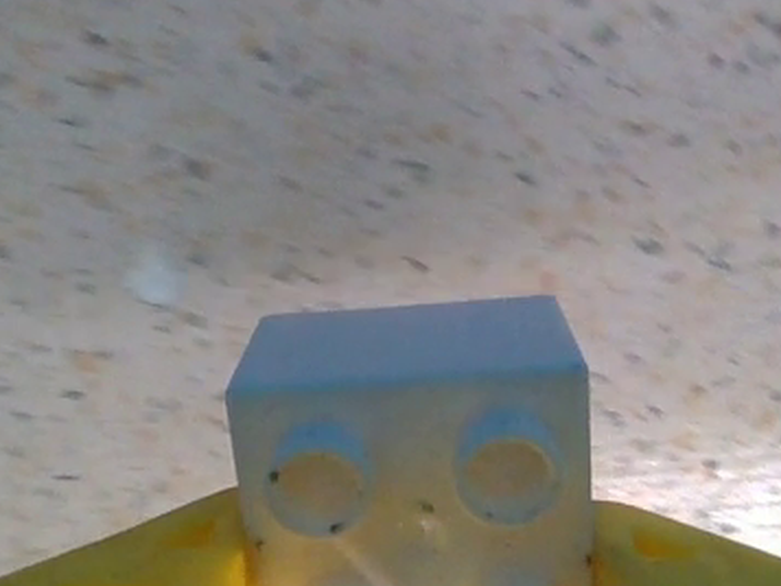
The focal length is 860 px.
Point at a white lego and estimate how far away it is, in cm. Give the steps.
Location: (412, 440)
Opposite edges: (243, 509), (589, 484)
Apparent size = √((589 - 243)² + (509 - 484)²) = 347 px
Physical size ≈ 3.2 cm
Distance = focal length × physical size / apparent size = 860 × 3.2 / 347 = 7.9 cm
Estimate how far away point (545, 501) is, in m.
0.075
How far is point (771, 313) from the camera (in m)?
0.145
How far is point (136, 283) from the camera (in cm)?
14.0
